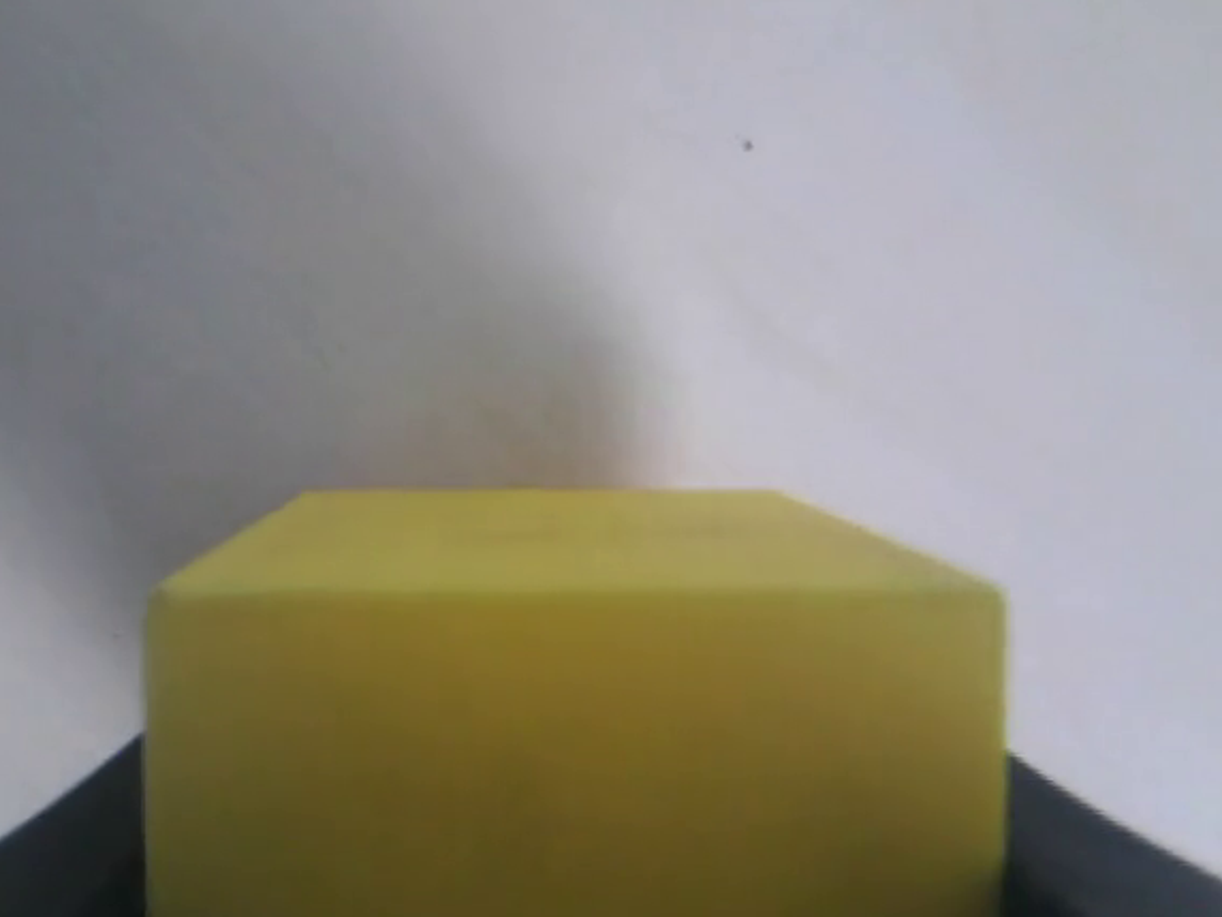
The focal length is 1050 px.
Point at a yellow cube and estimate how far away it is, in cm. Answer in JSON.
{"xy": [573, 736], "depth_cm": 7.1}
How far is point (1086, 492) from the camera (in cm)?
15.2
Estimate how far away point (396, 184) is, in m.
0.14
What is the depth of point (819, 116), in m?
0.14
